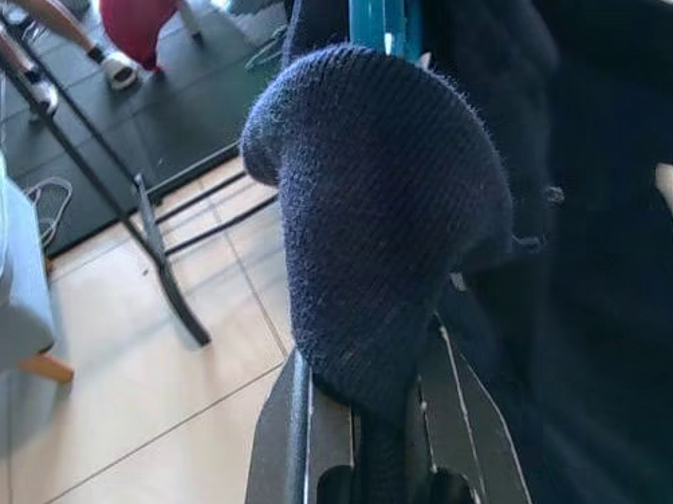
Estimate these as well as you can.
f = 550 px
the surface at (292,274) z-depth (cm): 7.7
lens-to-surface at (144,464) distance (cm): 92.9
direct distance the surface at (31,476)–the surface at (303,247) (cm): 111.5
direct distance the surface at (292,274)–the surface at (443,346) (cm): 2.4
